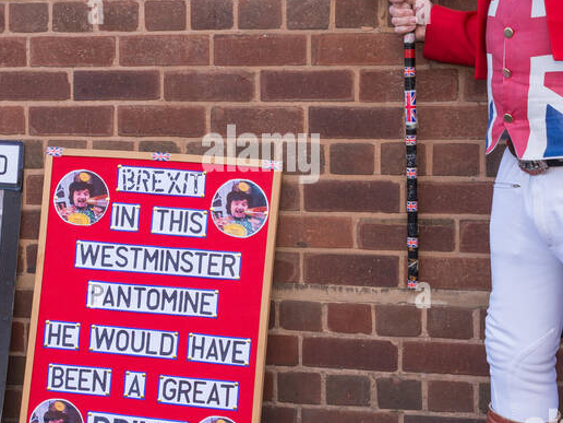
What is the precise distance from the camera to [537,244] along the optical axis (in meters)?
3.12

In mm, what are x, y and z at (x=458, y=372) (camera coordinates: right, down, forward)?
(583, 528, 3634)

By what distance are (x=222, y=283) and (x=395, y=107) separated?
82 cm

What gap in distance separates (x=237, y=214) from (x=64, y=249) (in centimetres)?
64

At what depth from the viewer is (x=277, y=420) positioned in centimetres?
378

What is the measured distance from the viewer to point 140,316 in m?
3.75

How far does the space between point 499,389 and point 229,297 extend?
0.95 meters

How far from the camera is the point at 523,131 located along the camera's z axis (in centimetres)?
304

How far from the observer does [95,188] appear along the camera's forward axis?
3.82 meters

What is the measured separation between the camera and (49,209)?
386cm

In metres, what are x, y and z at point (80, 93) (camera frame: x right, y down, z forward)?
(-0.71, -0.42, 3.89)

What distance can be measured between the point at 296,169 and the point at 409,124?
422 millimetres

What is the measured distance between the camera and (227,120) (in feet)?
12.4

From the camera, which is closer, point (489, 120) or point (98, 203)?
point (489, 120)

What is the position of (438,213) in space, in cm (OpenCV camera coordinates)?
(51, 1, 361)

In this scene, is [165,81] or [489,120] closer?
[489,120]

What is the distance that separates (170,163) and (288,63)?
1.73 ft

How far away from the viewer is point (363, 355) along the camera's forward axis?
12.2 feet

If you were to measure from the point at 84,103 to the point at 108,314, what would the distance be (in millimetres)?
751

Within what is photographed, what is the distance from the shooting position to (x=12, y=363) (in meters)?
3.97
